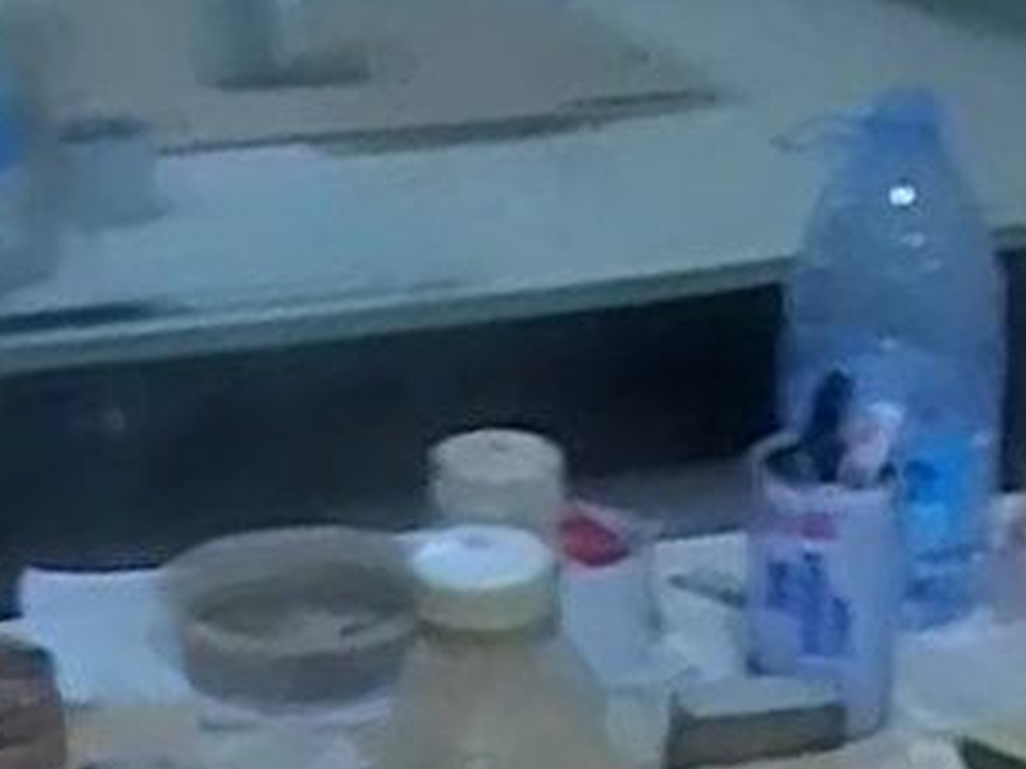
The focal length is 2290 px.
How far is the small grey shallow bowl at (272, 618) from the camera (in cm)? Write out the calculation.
Edges: (162, 615), (417, 615)
Physical size: about 11.6 cm
Apparent size = 417 - 162 = 255 px
Depth = focal length * physical size / apparent size = 2290 * 11.6 / 255 = 104.2 cm
